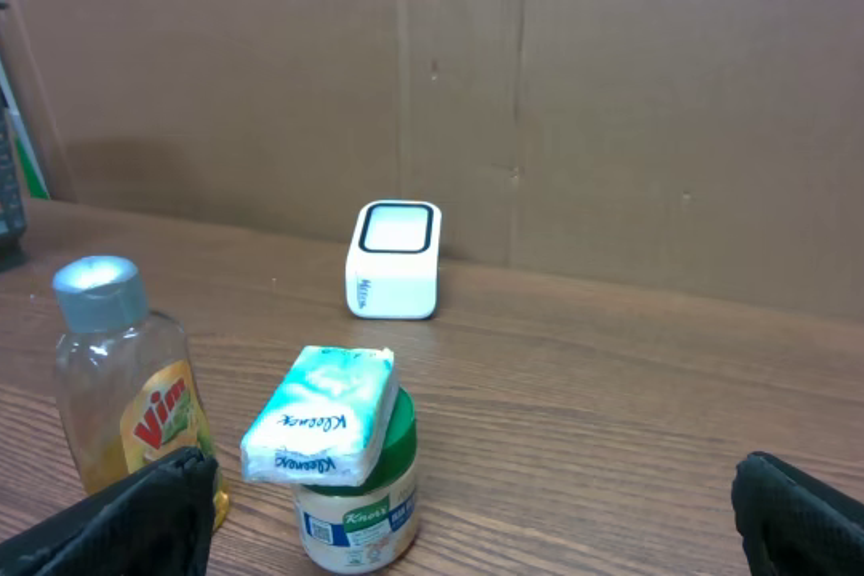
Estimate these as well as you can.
Q: Give your best guess for how wide the Kleenex pack at x=316, y=437 is.
A: 5.5 cm.
Q: What's the straight distance from the Kleenex pack at x=316, y=437 over to the bottle at x=130, y=405?
A: 9.8 cm.
Q: What's the distance to the bottle at x=130, y=405 from the camera position?
A: 23.7 cm.
